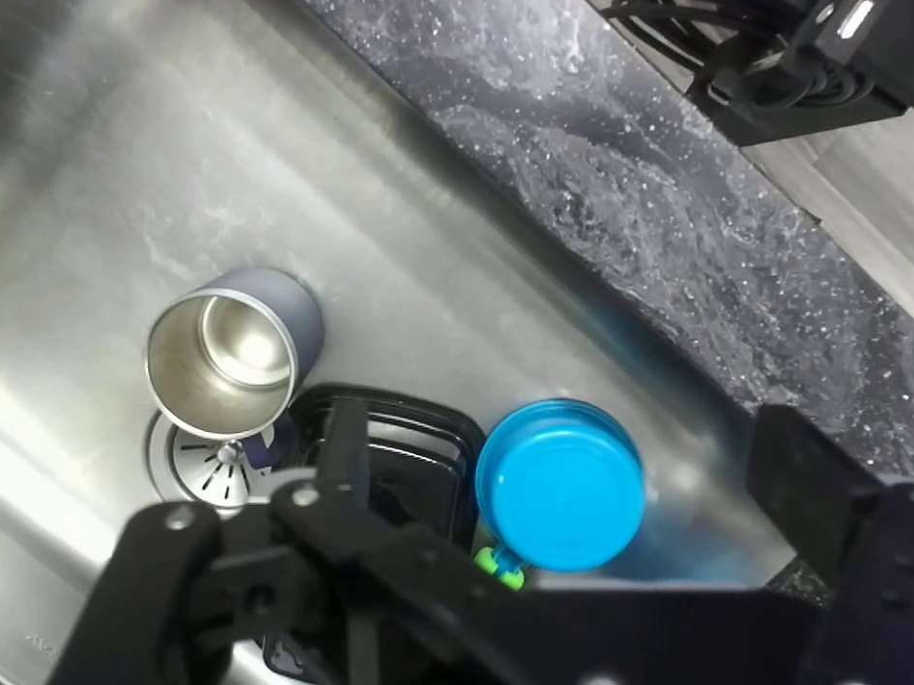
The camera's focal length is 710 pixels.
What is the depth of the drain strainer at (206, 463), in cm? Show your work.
Real size ≈ 8.9 cm
Endpoints: (147, 456), (269, 471)
Apparent size = √((269 − 147)² + (471 − 456)²) = 123 px
Depth = focal length × real size ÷ apparent size = 710 × 8.9 ÷ 123 = 51.4 cm
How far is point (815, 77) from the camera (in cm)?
32.7
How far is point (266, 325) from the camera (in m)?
0.487
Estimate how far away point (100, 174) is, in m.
0.469
